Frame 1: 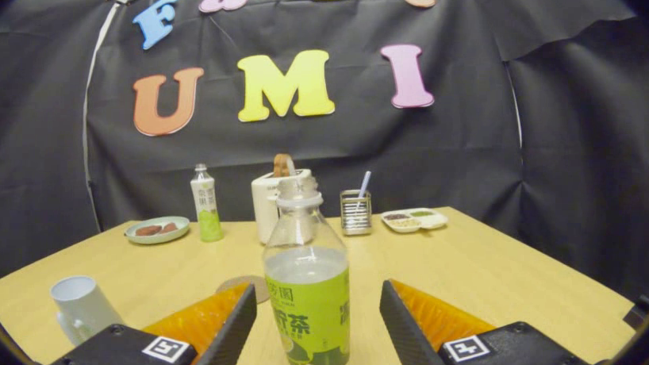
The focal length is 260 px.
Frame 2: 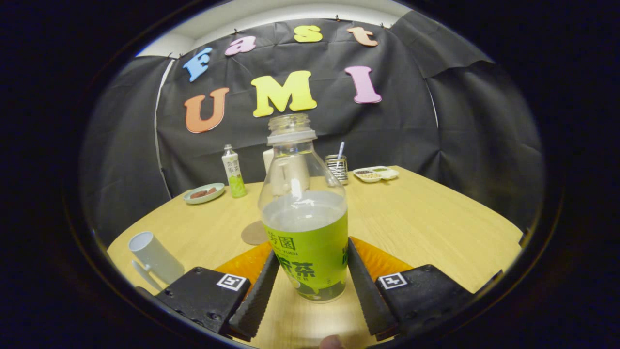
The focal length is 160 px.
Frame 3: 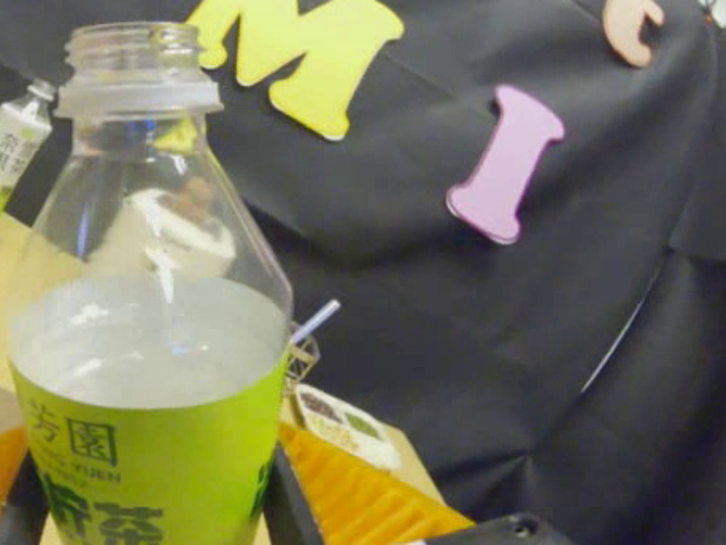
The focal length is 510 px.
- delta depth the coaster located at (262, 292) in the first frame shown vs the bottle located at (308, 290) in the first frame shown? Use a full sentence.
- The coaster located at (262, 292) in the first frame shown is more remote from the camera than the bottle located at (308, 290) in the first frame shown by 188 mm.
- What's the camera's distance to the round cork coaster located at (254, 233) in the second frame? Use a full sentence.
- Seen from the camera, the round cork coaster located at (254, 233) in the second frame lies at a depth of 289 mm.
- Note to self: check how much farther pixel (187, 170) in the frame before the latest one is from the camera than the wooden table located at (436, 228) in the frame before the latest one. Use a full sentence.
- Behind the wooden table located at (436, 228) in the frame before the latest one, at a greater camera distance, sits pixel (187, 170) in the frame before the latest one, by 519 mm.
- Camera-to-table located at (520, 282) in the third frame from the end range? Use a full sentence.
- Measured from the camera, the table located at (520, 282) in the third frame from the end is 273 mm away.
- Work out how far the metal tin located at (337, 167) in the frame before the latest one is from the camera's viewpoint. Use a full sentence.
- Measured from the camera, the metal tin located at (337, 167) in the frame before the latest one is 552 mm away.
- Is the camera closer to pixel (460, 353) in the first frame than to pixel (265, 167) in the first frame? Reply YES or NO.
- YES.
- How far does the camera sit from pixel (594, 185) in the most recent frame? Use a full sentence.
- The estimated depth of pixel (594, 185) in the most recent frame from the camera is 965 mm.
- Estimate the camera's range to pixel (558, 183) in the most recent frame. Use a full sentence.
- Pixel (558, 183) in the most recent frame lies at roughly 945 mm from the camera.
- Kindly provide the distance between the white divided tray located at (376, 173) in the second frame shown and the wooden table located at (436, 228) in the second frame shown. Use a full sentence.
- The white divided tray located at (376, 173) in the second frame shown and the wooden table located at (436, 228) in the second frame shown are 375 mm apart.
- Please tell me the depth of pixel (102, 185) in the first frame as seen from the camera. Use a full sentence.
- The camera's distance to pixel (102, 185) in the first frame comes out to 797 mm.
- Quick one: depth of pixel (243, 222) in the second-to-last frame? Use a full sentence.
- The camera sees pixel (243, 222) in the second-to-last frame at a depth of 347 mm.
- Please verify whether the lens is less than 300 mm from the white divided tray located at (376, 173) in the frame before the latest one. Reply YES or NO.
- NO.
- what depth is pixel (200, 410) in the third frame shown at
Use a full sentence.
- The camera sees pixel (200, 410) in the third frame shown at a depth of 93 mm.
